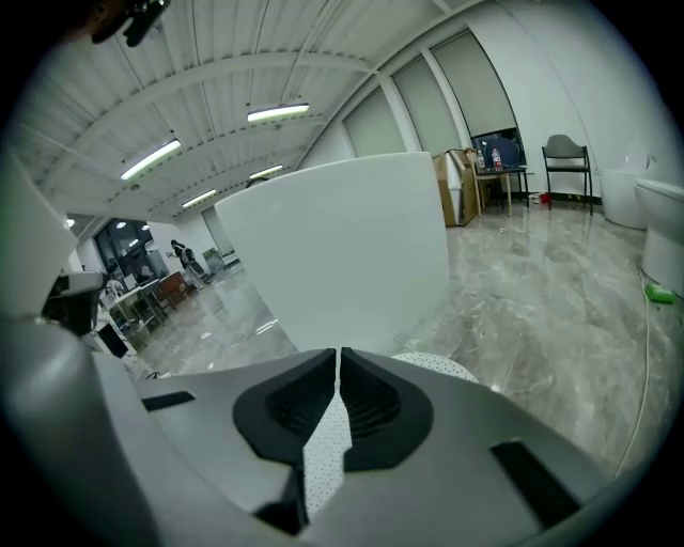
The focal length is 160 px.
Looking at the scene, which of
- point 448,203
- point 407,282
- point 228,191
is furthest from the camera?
point 228,191

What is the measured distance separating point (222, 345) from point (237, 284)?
5.433 feet

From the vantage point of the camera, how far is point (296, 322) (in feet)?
1.196

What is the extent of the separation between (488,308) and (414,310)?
303 millimetres

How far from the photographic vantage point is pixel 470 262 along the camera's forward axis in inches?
30.47

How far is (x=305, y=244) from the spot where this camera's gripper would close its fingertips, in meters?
0.266

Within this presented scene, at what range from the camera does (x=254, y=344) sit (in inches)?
31.72

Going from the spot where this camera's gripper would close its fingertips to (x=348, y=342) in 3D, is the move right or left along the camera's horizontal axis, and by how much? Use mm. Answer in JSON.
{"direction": "right", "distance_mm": 32}

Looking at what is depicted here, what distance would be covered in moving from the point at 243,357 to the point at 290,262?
0.762 m

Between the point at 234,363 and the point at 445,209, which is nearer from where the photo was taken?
the point at 234,363

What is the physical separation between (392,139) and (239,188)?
230.59 inches

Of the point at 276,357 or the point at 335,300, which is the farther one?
the point at 276,357

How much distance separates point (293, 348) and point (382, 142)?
4037 mm

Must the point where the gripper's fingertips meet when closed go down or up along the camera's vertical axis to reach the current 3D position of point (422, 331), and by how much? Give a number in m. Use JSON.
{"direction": "down", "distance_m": 0.174}

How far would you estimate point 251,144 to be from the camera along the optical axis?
3356 mm

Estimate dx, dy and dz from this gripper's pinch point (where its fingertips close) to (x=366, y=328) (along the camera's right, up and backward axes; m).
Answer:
(0.085, -0.126, -0.367)

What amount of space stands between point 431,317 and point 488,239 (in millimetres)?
868

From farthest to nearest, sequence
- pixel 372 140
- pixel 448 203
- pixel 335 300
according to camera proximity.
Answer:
pixel 372 140, pixel 448 203, pixel 335 300

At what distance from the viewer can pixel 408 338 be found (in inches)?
21.14

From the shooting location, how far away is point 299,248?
1.102 feet

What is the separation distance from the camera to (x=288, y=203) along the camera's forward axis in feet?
0.999

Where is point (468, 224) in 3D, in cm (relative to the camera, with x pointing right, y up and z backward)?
(119.6, 42.3, -124.7)

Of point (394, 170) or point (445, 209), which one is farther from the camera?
point (445, 209)

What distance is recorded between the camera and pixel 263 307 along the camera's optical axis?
1214 millimetres

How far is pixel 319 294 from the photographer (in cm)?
37.9

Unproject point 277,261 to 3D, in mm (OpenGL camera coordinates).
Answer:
(-130, 18, -319)

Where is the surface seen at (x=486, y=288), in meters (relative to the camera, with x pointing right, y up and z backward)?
(0.643, -0.083, -0.564)
